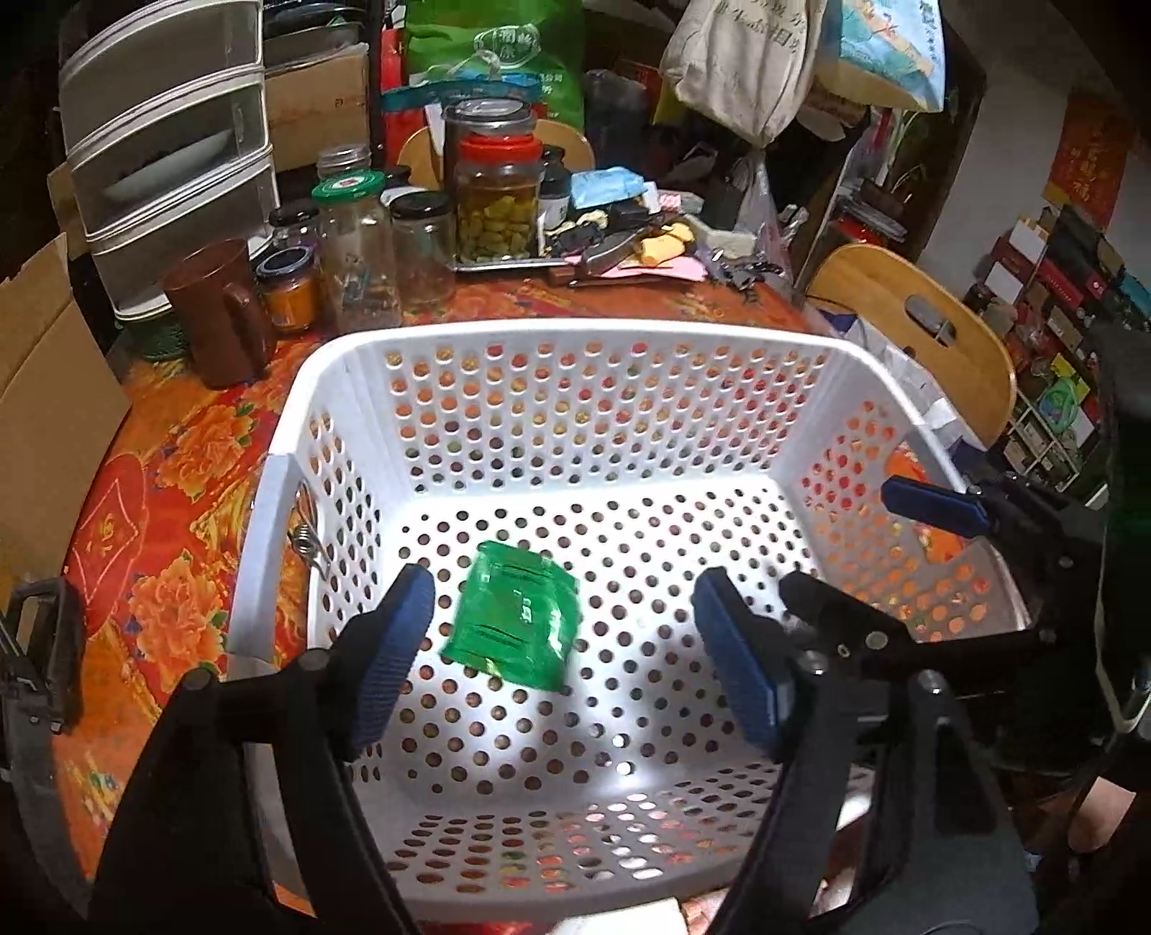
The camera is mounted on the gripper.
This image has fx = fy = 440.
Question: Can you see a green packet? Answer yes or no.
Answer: Yes.

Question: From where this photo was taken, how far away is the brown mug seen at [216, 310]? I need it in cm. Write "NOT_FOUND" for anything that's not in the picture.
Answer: About 26.1 cm.

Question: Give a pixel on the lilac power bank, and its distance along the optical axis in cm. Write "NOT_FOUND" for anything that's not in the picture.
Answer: NOT_FOUND

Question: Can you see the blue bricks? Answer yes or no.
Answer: No.

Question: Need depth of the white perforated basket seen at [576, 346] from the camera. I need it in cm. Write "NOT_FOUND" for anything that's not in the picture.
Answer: About 20.3 cm.

